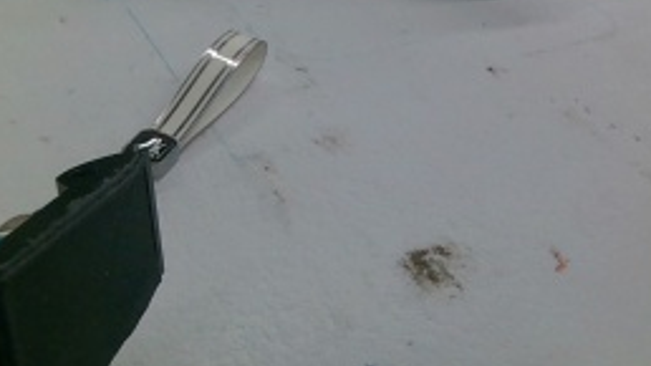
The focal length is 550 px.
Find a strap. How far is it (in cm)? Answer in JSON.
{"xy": [210, 82], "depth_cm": 23.2}
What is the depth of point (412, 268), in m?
0.200
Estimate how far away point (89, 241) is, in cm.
7.1
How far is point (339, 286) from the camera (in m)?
0.188
